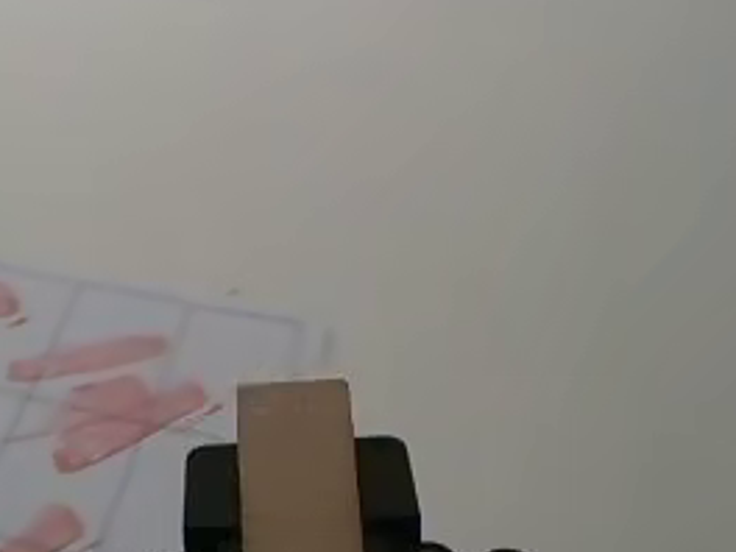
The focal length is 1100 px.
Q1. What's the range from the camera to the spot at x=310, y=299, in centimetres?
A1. 31.3 cm.

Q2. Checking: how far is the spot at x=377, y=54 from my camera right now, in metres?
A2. 0.373 m.

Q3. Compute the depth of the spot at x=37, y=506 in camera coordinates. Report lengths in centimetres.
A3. 27.2 cm.

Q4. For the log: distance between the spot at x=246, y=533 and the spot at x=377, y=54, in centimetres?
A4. 24.5 cm.

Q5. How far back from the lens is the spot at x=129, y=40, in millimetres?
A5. 371 mm.

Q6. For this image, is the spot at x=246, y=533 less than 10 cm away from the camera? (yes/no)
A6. No.

